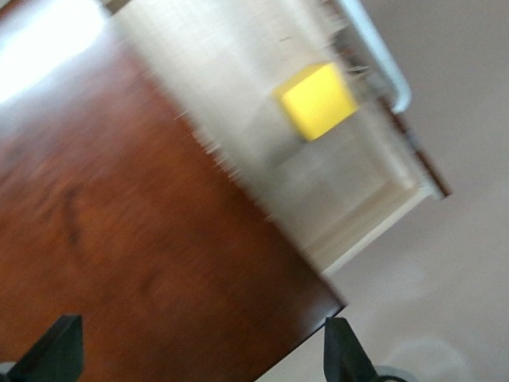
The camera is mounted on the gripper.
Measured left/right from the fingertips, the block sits 3 inches to the right.
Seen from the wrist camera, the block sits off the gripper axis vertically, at 4 inches up.
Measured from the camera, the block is 15 inches away.
